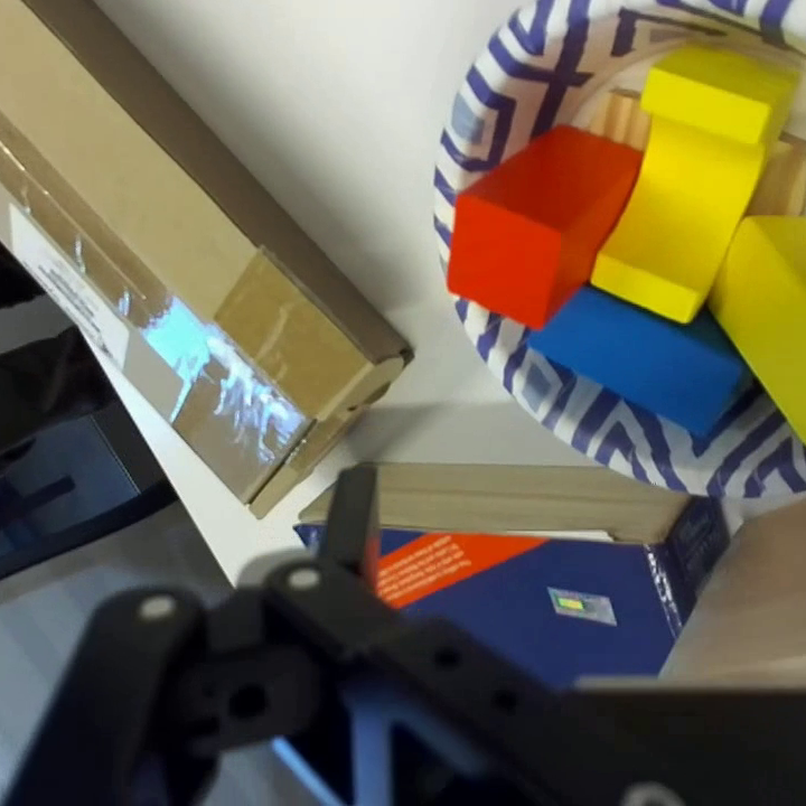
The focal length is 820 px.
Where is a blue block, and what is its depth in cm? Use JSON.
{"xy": [666, 365], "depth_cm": 22.8}
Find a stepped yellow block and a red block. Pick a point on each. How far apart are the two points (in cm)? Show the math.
Stepped yellow block: pixel (717, 91), depth ≈ 18.5 cm
Red block: pixel (537, 214), depth ≈ 19.6 cm
Difference across the image ≈ 4.6 cm
Depth difference = 19.6 − 18.5 = 1.1 cm
Straight-line distance = √(difference across the image² + depth difference²) = √(4.6² + 1.1²) = 4.7 cm
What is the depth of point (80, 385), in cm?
122.2
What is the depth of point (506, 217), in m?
0.197
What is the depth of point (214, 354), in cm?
31.6
